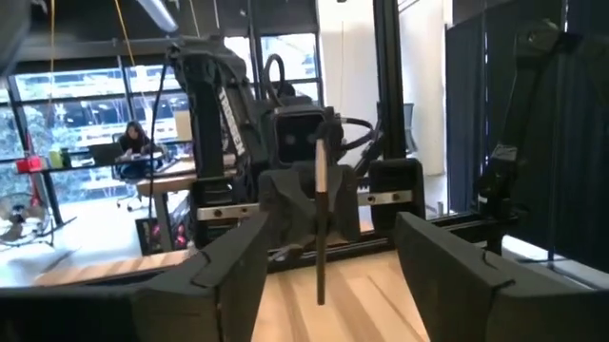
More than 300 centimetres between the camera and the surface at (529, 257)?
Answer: No
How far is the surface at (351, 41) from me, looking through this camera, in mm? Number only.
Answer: 3863
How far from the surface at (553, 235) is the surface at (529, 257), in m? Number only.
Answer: 0.23
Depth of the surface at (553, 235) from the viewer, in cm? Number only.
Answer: 204
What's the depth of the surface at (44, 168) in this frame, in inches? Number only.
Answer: 128
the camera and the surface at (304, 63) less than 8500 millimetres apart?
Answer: Yes
